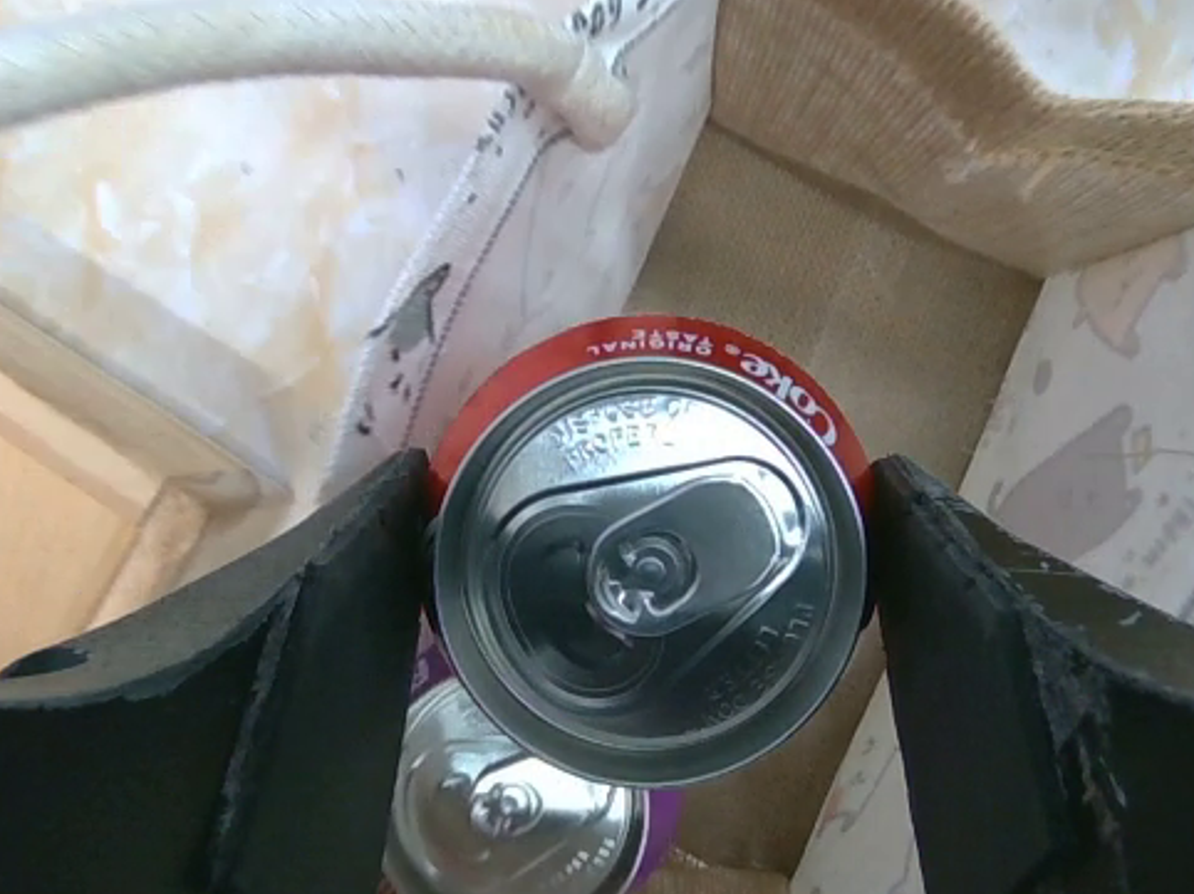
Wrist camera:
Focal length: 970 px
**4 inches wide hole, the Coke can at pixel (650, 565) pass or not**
yes

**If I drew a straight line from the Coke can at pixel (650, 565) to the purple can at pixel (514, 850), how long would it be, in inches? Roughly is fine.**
4 inches

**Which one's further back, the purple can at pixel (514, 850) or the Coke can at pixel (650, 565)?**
the purple can

